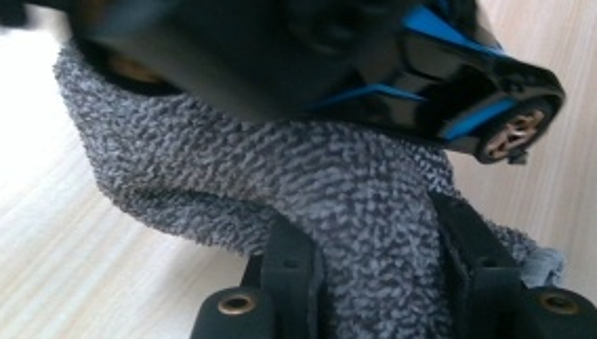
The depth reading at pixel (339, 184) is 8.1cm.
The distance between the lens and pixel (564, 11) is 27.0cm.
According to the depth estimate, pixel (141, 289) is 17.4cm from the camera.
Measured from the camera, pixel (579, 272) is 17.6cm away.
